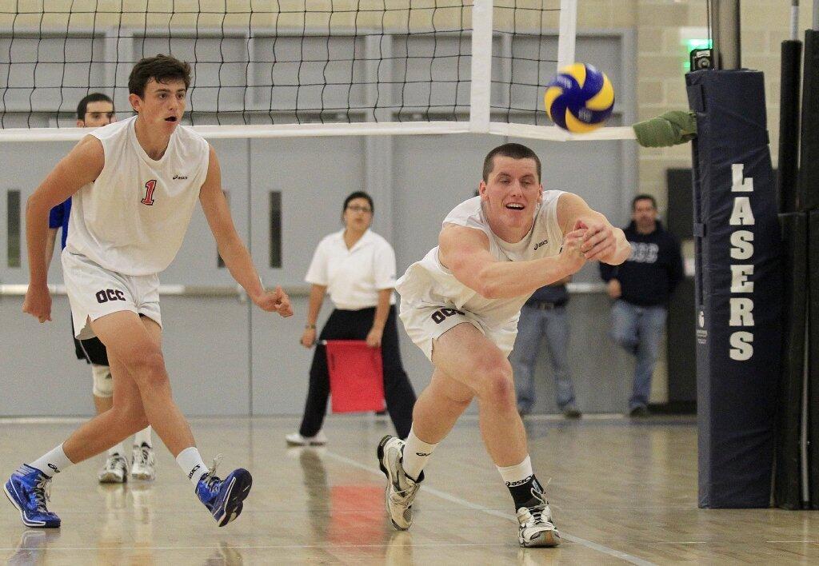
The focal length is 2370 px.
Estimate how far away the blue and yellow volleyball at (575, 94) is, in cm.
886.7
